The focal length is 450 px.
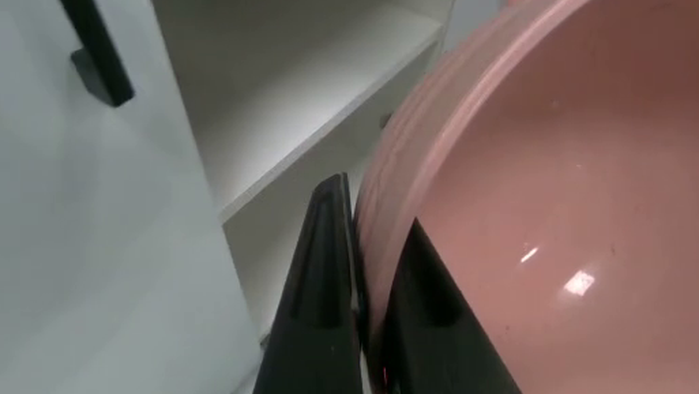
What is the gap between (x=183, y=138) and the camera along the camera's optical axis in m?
0.243

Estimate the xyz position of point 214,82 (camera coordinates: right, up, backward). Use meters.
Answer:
(-0.134, 0.114, -0.444)

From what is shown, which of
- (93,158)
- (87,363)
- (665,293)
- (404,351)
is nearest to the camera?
(404,351)

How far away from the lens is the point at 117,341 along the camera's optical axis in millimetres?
291

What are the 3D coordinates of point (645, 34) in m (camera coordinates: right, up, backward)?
(0.079, 0.043, -0.124)

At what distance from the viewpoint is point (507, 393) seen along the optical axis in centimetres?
6.4

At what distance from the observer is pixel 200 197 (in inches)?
11.19

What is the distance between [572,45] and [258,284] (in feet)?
1.802

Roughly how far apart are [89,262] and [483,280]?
0.200 meters

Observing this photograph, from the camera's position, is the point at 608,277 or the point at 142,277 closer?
the point at 608,277

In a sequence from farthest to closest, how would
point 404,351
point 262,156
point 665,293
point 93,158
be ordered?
1. point 262,156
2. point 93,158
3. point 665,293
4. point 404,351

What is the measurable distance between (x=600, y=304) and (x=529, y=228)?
0.131 ft

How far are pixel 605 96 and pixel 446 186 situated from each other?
55 mm

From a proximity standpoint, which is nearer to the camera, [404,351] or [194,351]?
[404,351]

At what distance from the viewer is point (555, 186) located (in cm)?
15.6

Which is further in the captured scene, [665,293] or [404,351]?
[665,293]

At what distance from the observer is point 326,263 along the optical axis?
0.084 metres

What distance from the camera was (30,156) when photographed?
0.172 m

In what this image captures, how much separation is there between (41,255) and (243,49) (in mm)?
339

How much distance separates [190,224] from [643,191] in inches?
9.66

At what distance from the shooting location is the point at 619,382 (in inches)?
6.24

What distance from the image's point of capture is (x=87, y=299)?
24.4cm

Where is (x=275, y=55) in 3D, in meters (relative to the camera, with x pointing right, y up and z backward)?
(-0.079, 0.151, -0.483)
